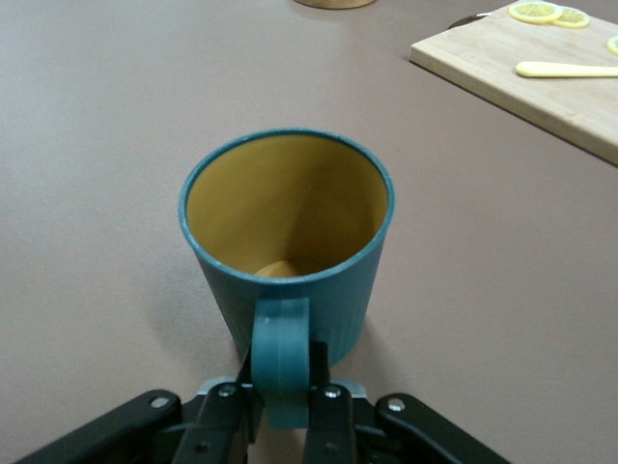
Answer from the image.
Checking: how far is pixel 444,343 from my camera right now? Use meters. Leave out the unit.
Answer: 0.208
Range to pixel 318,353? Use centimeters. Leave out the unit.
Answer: 14.7
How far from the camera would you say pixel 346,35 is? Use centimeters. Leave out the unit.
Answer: 46.1
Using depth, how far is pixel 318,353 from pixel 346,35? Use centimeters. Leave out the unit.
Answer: 43.3
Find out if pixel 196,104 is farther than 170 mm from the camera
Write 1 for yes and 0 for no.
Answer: 1
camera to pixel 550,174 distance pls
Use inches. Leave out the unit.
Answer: 11.8
